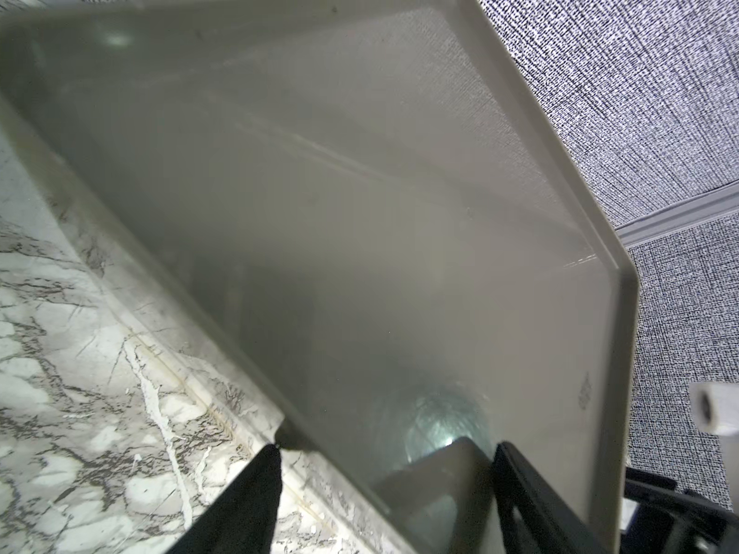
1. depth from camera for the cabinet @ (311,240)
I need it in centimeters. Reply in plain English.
Measured from the camera, the cabinet @ (311,240) is 8.1 centimeters away.
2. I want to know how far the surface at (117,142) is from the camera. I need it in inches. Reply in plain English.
From the lens, the surface at (117,142) is about 2.4 inches away.
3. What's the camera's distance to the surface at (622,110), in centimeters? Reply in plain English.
The z-distance from the camera to the surface at (622,110) is 40.2 centimeters.
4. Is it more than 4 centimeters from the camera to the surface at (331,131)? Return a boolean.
true
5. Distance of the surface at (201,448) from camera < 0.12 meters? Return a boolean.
false
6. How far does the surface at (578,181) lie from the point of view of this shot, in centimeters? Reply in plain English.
The camera sees the surface at (578,181) at a depth of 17.2 centimeters.
